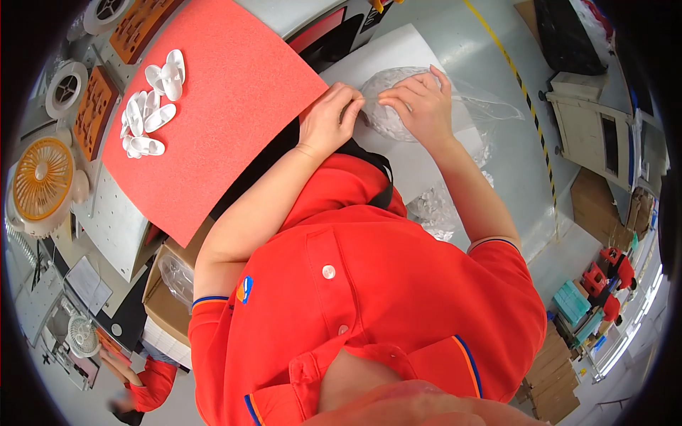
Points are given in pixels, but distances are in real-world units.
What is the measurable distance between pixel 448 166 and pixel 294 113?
0.223 metres

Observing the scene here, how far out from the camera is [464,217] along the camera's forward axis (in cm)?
31.4

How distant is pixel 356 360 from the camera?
153 millimetres

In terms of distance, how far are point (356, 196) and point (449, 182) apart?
146mm

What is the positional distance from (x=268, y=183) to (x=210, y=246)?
0.385ft

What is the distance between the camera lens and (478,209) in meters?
0.289

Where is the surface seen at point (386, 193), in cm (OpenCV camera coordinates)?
(7.5, -5.2, 35.5)

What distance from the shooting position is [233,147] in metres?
0.245

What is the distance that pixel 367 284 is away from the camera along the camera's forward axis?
17.0cm

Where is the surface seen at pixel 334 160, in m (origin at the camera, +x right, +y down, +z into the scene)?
(-0.011, -0.101, 0.335)

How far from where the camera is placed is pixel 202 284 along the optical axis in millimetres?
230

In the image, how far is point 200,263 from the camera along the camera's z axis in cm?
24.7

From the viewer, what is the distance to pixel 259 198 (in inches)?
10.96

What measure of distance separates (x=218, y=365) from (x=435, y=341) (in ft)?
0.608

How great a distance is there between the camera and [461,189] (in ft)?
0.953

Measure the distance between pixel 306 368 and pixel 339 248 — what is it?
10.2 cm

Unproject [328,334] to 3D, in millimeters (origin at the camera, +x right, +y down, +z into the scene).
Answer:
(-10, 89, 164)
